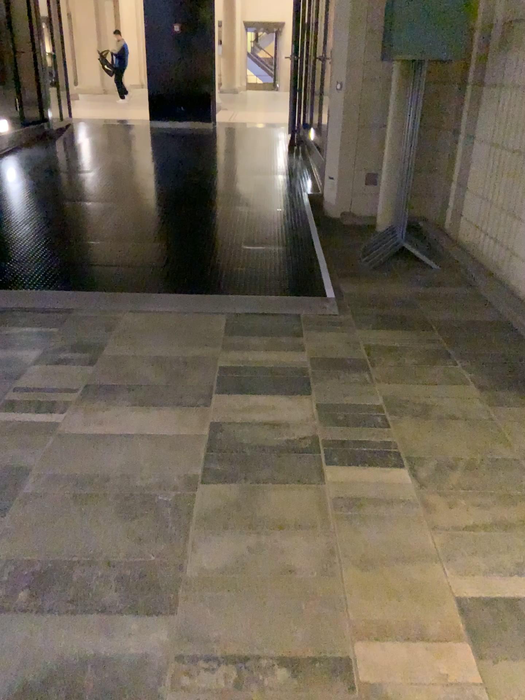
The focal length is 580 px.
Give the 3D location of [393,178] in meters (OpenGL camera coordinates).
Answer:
(1.07, 1.33, -4.70)

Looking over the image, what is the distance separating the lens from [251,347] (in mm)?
3080

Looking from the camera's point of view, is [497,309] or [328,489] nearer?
[328,489]

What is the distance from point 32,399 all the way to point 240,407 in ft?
2.99

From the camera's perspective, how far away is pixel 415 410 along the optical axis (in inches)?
99.6

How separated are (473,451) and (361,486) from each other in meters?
0.53

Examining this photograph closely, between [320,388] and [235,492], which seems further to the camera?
[320,388]

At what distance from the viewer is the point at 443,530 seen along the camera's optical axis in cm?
187

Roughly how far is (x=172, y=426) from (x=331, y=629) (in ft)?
3.62

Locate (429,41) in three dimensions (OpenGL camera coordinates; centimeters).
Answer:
(113, 204, -393)

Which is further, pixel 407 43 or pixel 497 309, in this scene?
pixel 407 43

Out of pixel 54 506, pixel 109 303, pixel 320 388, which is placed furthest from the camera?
pixel 109 303

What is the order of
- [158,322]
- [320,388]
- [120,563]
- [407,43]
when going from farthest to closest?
[407,43]
[158,322]
[320,388]
[120,563]

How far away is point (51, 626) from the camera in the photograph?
1.52 metres

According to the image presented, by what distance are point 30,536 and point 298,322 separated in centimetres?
197

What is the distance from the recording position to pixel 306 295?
380cm

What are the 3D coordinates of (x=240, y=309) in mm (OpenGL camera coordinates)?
(-127, 204, -3564)

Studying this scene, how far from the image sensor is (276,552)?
177 cm

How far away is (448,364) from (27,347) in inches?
85.2

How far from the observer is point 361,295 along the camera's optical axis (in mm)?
3865

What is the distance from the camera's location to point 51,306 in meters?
3.55

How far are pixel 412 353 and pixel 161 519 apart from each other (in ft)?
5.55

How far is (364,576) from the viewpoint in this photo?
1.69 m
